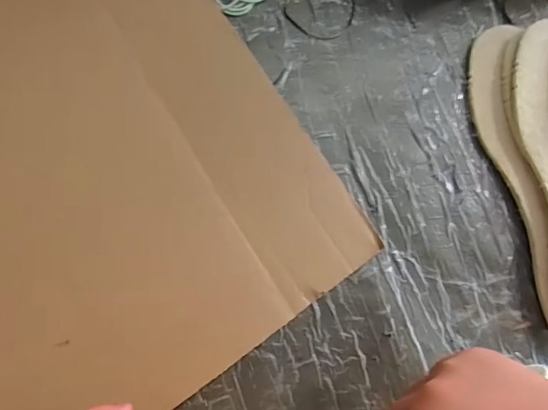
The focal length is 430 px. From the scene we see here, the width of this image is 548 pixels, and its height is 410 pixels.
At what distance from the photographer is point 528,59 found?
369 millimetres

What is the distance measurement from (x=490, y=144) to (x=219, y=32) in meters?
0.250

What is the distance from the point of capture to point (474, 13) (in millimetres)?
396

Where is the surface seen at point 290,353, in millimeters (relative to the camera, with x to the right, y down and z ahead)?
(13, 117, 340)

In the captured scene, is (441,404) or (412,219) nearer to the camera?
(441,404)

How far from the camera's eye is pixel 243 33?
37.4 centimetres

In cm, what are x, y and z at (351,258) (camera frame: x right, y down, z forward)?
(6.3, 4.4, 35.3)

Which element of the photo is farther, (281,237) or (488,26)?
(488,26)

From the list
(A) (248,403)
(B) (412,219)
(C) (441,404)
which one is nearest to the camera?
(C) (441,404)

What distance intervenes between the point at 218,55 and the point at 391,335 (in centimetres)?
26.8

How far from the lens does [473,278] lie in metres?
0.364

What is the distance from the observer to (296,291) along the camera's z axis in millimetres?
345

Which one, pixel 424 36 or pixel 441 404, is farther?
pixel 424 36

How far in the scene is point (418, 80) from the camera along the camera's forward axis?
15.16 inches

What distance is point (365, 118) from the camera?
14.79 inches

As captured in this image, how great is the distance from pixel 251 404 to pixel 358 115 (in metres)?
0.252

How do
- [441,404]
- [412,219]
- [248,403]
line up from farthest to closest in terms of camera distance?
[412,219]
[248,403]
[441,404]

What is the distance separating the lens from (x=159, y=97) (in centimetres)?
35.1

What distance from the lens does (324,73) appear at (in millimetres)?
378

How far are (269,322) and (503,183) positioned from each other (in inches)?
9.16

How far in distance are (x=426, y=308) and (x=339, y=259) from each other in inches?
3.25

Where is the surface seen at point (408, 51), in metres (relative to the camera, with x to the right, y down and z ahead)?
(0.120, -0.138, 0.389)

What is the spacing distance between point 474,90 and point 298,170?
17.3 centimetres
